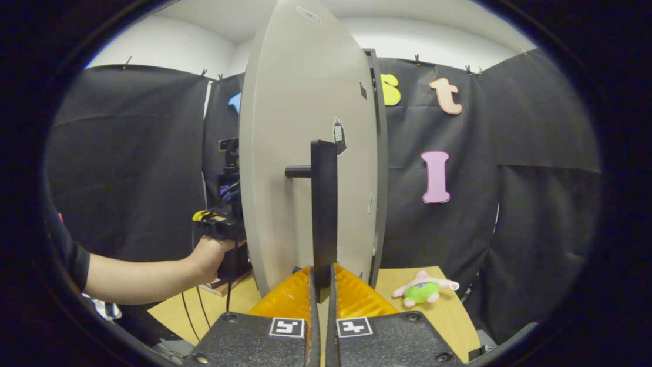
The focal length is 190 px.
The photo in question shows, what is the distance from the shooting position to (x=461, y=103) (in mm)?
715

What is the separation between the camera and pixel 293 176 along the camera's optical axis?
0.459 feet

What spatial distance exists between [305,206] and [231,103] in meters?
1.139

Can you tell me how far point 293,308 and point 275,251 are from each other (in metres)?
0.060

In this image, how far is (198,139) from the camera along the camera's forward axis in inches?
35.60

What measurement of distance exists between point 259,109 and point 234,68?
1.421 meters

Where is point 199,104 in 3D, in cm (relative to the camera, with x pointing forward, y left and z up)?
(86.6, 76.7, 56.1)

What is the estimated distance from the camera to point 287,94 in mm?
139

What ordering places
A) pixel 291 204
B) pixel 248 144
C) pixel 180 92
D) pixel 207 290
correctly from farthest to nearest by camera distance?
pixel 180 92 → pixel 207 290 → pixel 291 204 → pixel 248 144

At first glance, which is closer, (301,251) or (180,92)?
(301,251)

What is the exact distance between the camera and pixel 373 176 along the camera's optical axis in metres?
0.367

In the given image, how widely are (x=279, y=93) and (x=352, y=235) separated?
0.236m

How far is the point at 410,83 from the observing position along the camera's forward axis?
0.795 meters

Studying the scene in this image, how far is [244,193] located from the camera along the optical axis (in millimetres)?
118

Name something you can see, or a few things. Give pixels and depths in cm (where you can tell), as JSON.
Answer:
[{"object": "small plush toy", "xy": [422, 289], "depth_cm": 48.1}, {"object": "pale cabinet door", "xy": [289, 153], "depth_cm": 14.4}, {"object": "bare forearm", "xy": [143, 276]}, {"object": "wooden table", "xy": [454, 323]}]

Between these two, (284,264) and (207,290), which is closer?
(284,264)

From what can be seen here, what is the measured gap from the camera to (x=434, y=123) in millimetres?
782

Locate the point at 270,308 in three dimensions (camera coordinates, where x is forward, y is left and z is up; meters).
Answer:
(0.076, 0.029, -0.075)
